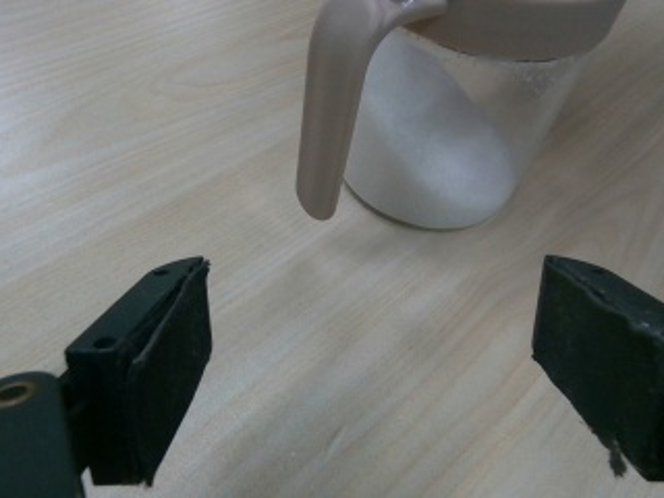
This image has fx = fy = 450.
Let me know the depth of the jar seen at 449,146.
Approximately 0.150 meters.

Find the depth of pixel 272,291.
Approximately 0.158 meters.

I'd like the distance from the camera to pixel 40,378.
Approximately 0.065 meters.

